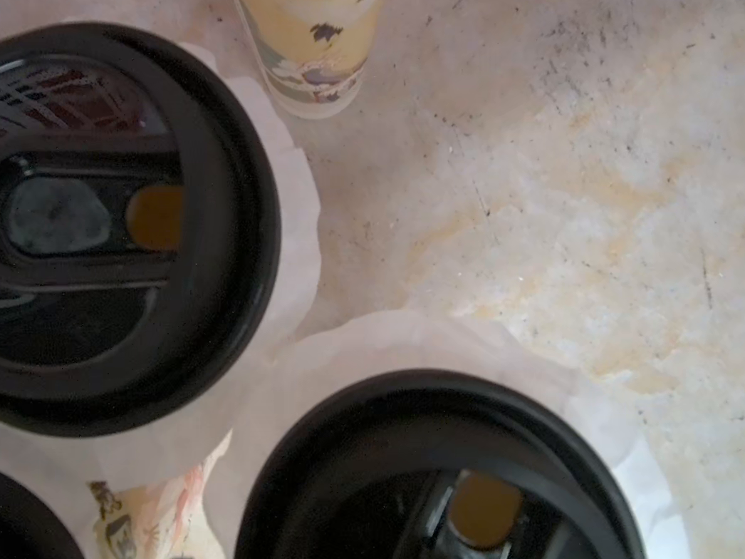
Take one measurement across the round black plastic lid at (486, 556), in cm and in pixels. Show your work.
True size ~ 8.3 cm
Edges: (235, 556), (643, 556)
Apparent size = 643 - 235 = 408 px
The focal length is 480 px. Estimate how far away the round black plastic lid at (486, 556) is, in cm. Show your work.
Distance = focal length * true size / apparent size = 480 * 8.3 / 408 = 9.8 cm
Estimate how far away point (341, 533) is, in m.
0.09
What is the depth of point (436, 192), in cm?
28.4
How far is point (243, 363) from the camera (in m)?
0.11
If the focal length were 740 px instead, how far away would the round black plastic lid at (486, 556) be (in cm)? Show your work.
Distance = focal length * true size / apparent size = 740 * 8.3 / 408 = 15.1 cm
